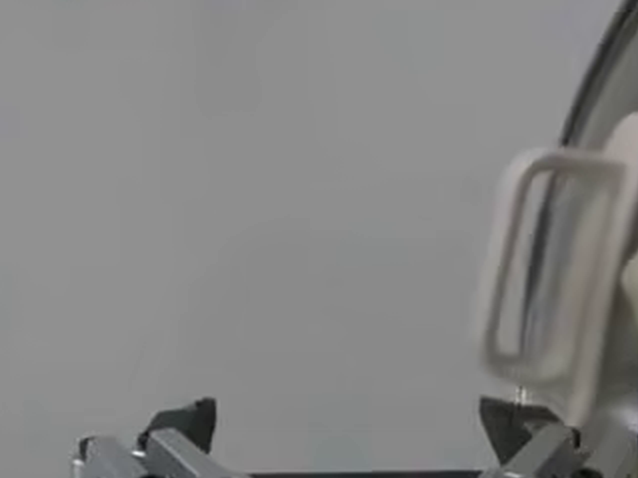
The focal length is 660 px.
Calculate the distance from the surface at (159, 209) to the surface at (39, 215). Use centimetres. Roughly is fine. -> around 11 cm
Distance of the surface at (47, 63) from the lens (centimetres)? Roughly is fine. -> around 56 cm
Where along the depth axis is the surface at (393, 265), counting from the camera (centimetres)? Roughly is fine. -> around 57 cm
